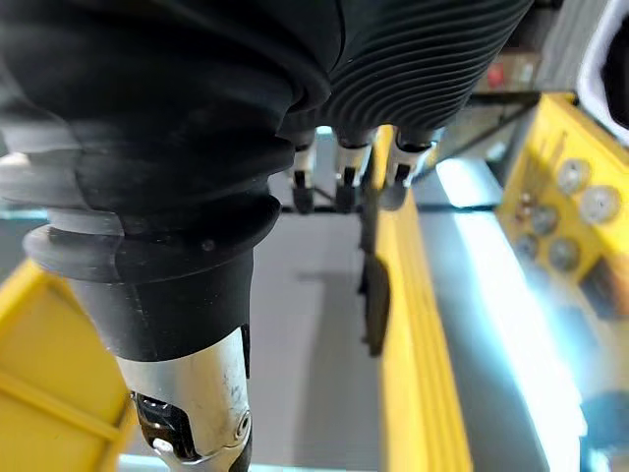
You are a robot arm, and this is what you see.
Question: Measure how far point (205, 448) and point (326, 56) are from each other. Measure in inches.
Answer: 3.8

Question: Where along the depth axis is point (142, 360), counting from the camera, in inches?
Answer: 2.5

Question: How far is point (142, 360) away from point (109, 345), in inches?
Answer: 0.3

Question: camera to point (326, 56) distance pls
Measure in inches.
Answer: 2.3

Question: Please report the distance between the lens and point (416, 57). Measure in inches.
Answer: 2.8

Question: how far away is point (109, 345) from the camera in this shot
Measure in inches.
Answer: 2.5

